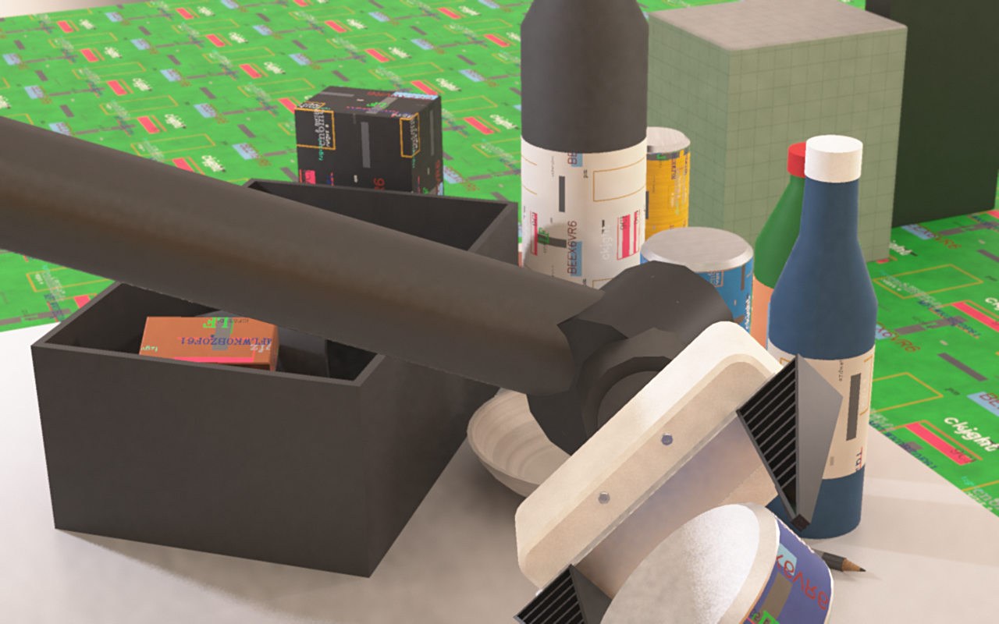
**Question:** Between the bottle located at (830, 324) and pixel (313, 211), what's the distance?
**Answer:** 31.9 cm.

**Question:** Depth estimate for the bottle located at (830, 324), please.
**Answer:** 94.7 cm.

**Question:** Is pixel (785, 249) in excess of 60 cm from the lens?
**Answer:** Yep.

